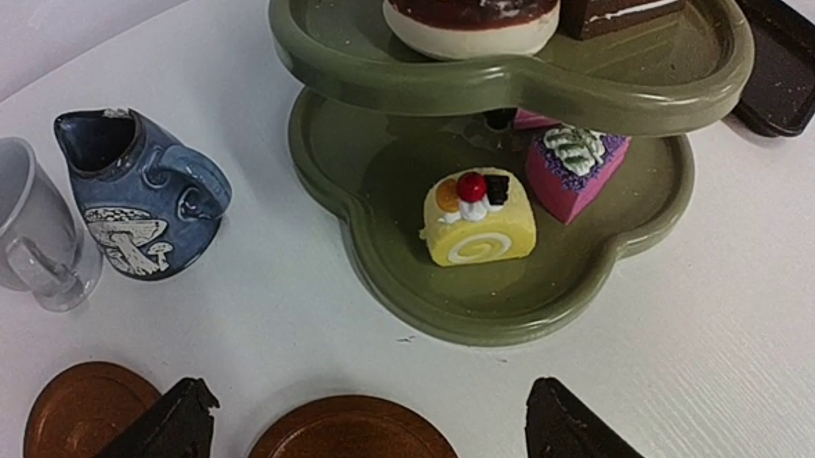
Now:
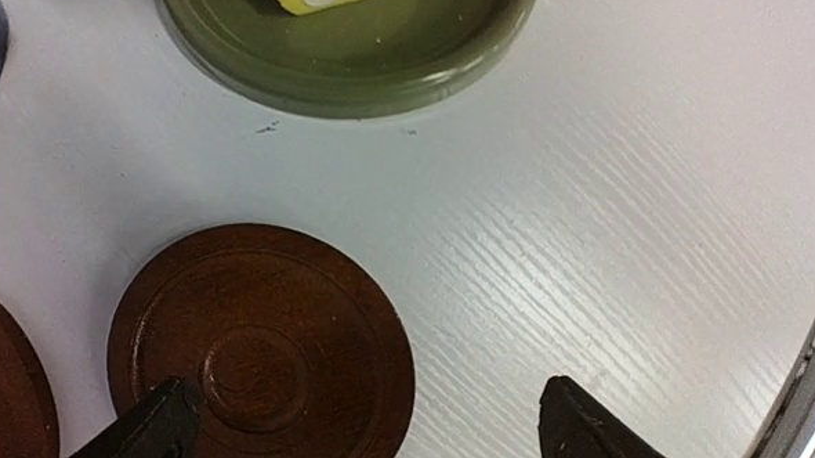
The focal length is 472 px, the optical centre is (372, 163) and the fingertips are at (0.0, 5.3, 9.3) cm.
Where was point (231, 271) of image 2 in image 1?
[358, 426]
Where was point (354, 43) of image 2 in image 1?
[476, 292]
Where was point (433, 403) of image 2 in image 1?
out of view
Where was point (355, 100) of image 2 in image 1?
[469, 333]
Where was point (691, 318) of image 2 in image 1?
out of view
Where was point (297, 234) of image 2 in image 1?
[411, 413]
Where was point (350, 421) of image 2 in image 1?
out of view
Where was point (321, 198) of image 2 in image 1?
[433, 394]
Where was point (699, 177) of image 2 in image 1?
[722, 414]
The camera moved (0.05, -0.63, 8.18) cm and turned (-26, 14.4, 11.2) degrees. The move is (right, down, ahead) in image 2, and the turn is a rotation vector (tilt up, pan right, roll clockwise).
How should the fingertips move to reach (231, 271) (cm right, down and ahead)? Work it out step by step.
In image 1: (358, 426)
Lens distortion: too large to triangulate
Depth by eye ~ 15.3 cm
Right of the camera ~ -4.8 cm
Down from the camera ~ 3.7 cm
Offset = (right, down, depth) - fingertips = (-4.8, 3.7, 15.3) - (0.0, 5.3, 9.3) = (-4.8, -1.6, 6.0) cm
Between the fingers? no
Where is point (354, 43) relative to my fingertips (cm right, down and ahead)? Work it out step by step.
In image 1: (476, 292)
Lens distortion: too large to triangulate
Depth by eye ~ 17.4 cm
Right of the camera = (x - centre x) * depth / focal length = (354 - 372) * 17.4 / 472 = -0.7 cm
Down from the camera = (y - centre y) * depth / focal length = (43 - 163) * 17.4 / 472 = -4.4 cm
Offset = (right, down, depth) - fingertips = (-0.7, -4.4, 17.4) - (0.0, 5.3, 9.3) = (-0.7, -9.7, 8.1) cm
Between the fingers? no
